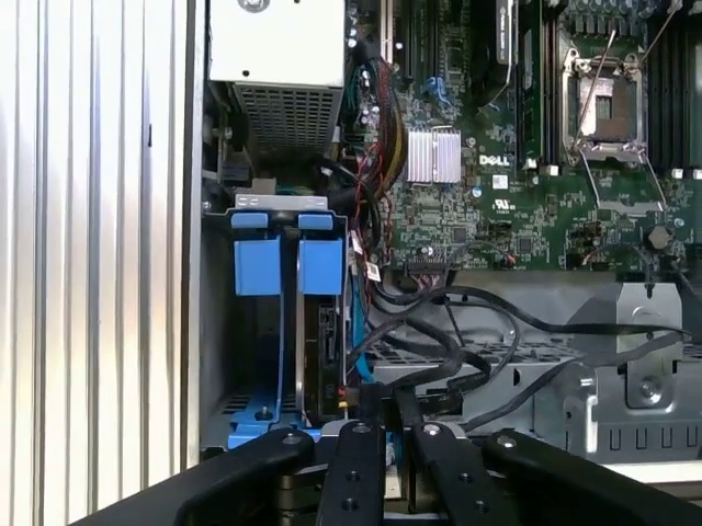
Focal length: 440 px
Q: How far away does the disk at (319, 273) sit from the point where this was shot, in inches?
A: approximately 8.2in
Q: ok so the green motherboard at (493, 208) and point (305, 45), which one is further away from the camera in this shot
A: the green motherboard at (493, 208)
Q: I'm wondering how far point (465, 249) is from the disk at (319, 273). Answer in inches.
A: approximately 7.4in
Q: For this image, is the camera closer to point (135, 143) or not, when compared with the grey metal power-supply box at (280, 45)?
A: no
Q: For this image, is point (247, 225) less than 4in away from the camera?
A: no
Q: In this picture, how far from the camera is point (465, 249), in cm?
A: approximately 36.1cm
